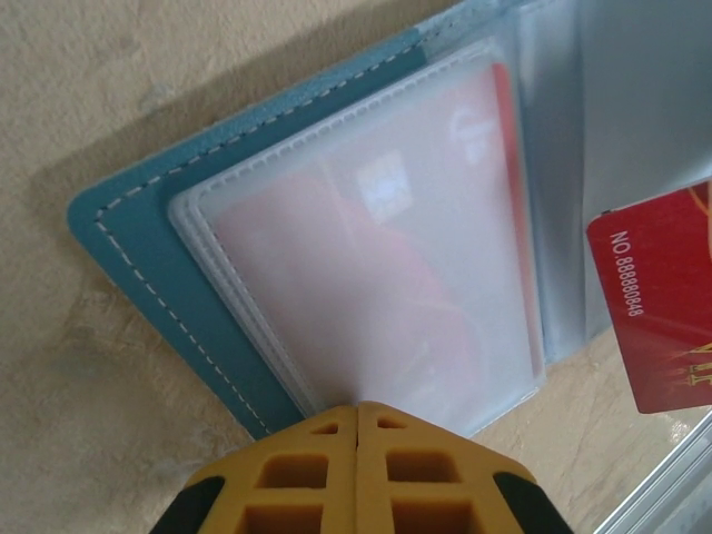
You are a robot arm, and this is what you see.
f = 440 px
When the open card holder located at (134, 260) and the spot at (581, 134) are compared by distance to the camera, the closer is the open card holder located at (134, 260).
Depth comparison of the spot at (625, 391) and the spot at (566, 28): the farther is the spot at (625, 391).
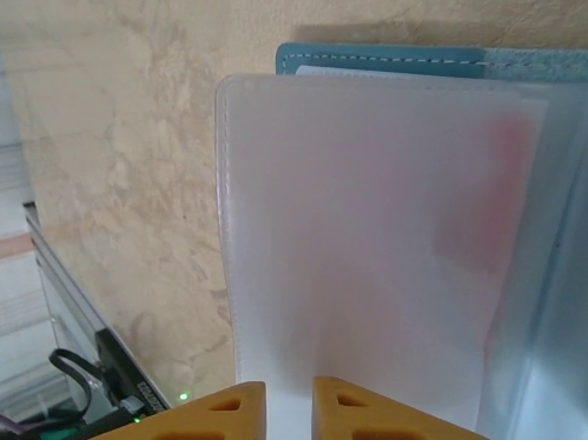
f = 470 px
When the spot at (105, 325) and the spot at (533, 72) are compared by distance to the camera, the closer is the spot at (533, 72).
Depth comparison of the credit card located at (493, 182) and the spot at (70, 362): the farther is the spot at (70, 362).
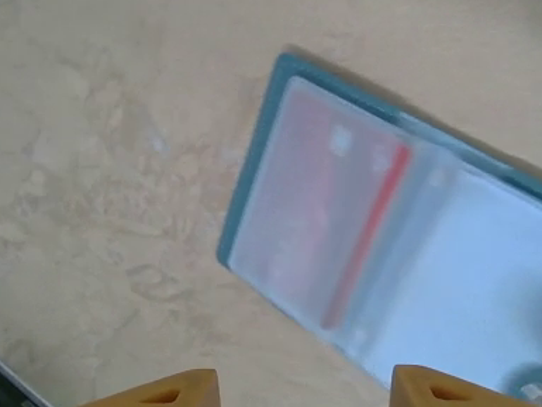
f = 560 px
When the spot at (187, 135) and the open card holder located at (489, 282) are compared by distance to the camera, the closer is the open card holder located at (489, 282).
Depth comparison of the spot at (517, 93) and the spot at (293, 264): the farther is the spot at (293, 264).
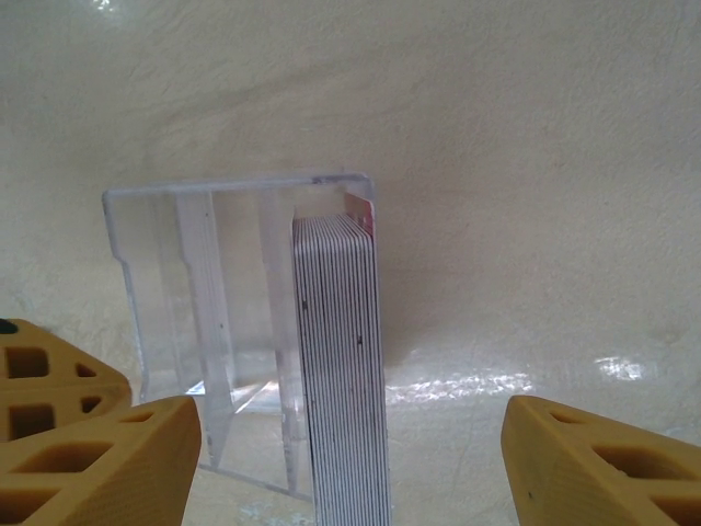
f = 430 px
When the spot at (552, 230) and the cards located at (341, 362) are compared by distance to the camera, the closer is the cards located at (341, 362).
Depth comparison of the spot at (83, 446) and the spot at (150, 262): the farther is the spot at (150, 262).
